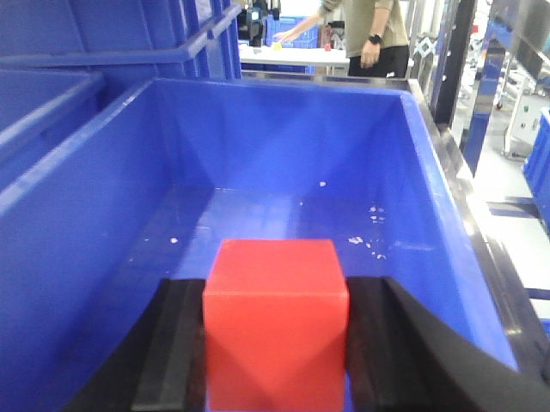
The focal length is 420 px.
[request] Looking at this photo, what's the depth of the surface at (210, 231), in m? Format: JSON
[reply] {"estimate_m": 0.563}
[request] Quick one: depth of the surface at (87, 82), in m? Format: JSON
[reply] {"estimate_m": 0.555}
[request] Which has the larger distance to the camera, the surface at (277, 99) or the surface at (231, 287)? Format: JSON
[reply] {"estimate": "surface at (277, 99)"}
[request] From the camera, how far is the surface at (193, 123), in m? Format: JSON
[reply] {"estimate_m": 0.595}
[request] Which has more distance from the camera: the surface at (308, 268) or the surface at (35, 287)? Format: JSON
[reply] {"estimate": "surface at (35, 287)"}
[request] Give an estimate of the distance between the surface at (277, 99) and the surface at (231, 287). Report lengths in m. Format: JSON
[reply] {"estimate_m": 0.483}
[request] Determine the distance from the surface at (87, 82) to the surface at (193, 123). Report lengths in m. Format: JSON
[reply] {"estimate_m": 0.143}
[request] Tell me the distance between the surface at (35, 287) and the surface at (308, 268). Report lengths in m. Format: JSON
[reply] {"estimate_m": 0.329}
